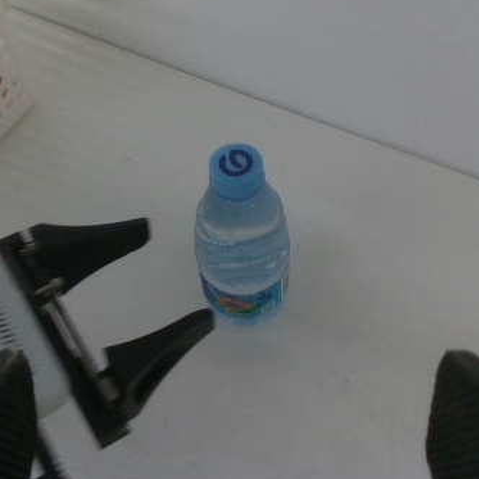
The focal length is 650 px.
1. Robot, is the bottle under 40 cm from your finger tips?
Yes.
